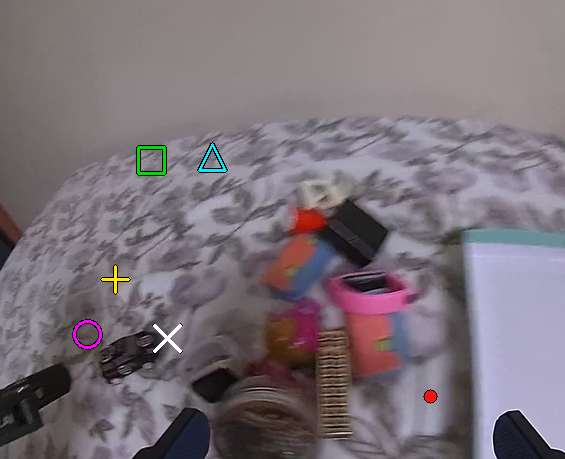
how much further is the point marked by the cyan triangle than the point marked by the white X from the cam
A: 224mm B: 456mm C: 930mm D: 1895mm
A
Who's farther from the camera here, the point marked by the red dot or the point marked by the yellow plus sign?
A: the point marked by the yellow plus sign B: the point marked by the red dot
A
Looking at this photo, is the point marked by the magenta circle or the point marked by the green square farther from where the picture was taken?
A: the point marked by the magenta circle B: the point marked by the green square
B
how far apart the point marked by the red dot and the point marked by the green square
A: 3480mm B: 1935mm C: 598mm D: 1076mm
C
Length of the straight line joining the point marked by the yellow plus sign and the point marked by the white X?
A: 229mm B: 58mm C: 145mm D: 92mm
C
